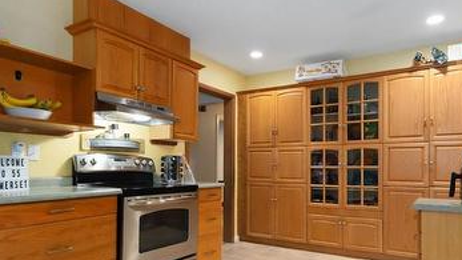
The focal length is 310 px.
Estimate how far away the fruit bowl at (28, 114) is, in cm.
191.2
